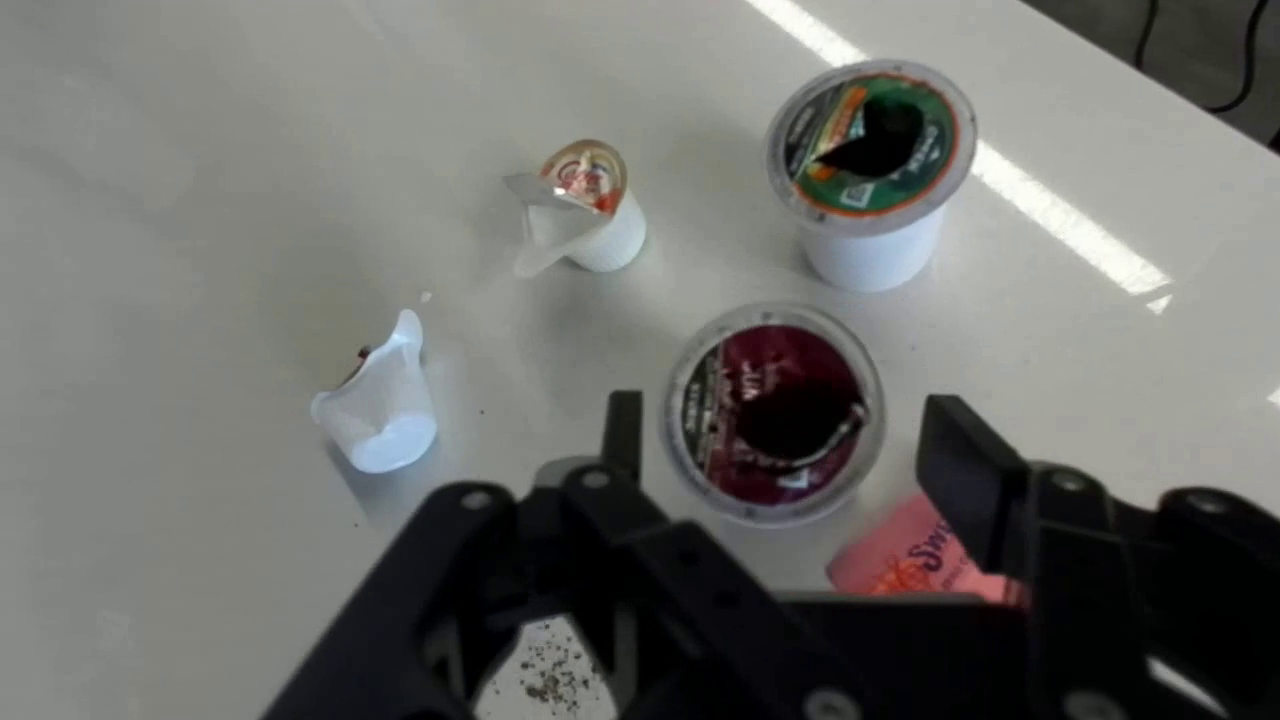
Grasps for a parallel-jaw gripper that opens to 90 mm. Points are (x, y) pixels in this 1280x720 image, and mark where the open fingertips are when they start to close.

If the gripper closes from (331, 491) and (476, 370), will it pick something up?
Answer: Yes

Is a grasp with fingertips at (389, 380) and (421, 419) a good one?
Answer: No

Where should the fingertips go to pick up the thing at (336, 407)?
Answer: [[290, 489], [496, 340]]

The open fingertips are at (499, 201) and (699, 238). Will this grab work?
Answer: Yes

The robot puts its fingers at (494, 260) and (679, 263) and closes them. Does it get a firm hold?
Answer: Yes

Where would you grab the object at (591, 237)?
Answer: [[518, 226], [671, 235]]

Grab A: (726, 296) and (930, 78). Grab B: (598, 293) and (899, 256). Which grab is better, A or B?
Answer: A

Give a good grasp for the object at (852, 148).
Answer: [[740, 217], [1010, 196]]

